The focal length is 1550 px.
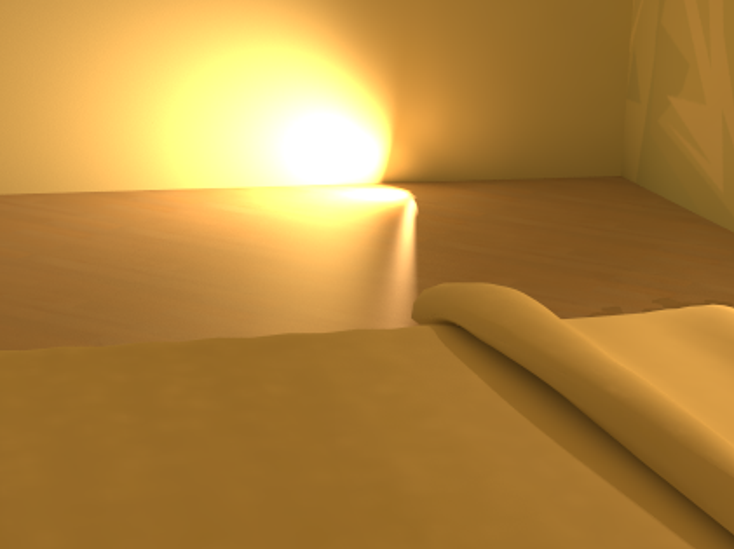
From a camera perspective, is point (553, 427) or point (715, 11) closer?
point (553, 427)

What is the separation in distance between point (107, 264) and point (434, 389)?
89.3 inches

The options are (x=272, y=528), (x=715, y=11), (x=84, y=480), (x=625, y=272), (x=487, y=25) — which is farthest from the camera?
(x=487, y=25)

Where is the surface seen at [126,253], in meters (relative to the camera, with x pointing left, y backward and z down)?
(0.65, -4.25, -0.06)

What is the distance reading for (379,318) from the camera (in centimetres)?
374

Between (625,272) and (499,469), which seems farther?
(625,272)

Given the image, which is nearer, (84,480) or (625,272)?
(84,480)

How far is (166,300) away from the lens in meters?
3.83

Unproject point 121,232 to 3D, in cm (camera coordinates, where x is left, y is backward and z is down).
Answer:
(70, -446, -12)

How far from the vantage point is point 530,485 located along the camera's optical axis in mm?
1721

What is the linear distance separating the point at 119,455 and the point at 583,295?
2354mm

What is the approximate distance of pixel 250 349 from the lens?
2.15 meters

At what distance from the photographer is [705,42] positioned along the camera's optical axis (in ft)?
15.7

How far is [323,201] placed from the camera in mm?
4919

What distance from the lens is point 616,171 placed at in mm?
5433

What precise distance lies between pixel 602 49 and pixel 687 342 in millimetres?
3201

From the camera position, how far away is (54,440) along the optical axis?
1823 mm

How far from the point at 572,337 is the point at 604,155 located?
3.45 m

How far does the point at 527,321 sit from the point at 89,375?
1.91 feet

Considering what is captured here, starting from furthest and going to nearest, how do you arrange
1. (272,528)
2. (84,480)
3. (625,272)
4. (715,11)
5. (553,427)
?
(715,11) → (625,272) → (553,427) → (84,480) → (272,528)

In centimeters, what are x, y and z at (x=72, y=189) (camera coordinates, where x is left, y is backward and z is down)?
(93, -493, -27)

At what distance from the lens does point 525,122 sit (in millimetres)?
5286

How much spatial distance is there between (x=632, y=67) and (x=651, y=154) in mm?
334
